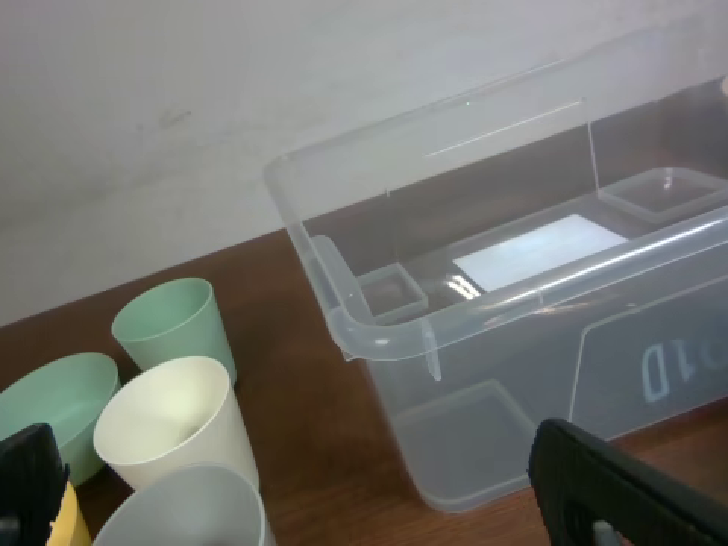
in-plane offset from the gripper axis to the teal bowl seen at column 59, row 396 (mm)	left: 205 / down: 203
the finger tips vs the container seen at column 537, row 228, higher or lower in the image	lower
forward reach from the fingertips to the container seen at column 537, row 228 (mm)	354
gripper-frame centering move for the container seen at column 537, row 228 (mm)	right: 217 / down: 88
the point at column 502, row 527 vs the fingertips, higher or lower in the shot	lower
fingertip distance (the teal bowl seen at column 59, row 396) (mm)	385
